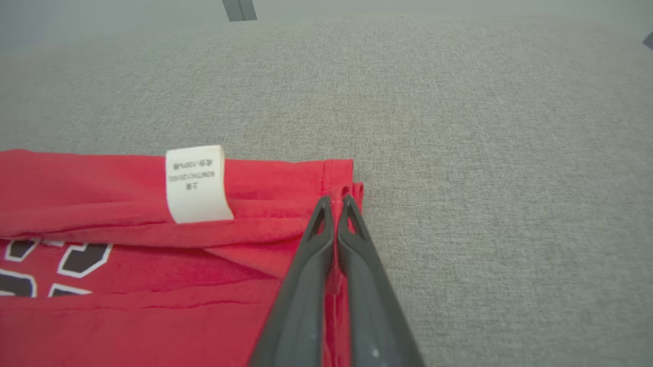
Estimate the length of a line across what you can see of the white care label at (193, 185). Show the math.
Real span ≈ 2.4 cm
Endpoints: (165, 189), (223, 181)
Span in pixels = sqrt((223 - 165)^2 + (189 - 181)^2) = 59 px
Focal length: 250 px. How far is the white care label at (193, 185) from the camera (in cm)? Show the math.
Depth = focal length * real span / span in pixels = 250 * 2.4 / 59 = 10.2 cm
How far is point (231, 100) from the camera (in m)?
0.207
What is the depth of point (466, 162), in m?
0.161
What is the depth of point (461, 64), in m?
0.221
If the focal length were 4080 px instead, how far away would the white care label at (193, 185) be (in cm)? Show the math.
Depth = focal length * real span / span in pixels = 4080 * 2.4 / 59 = 166.0 cm
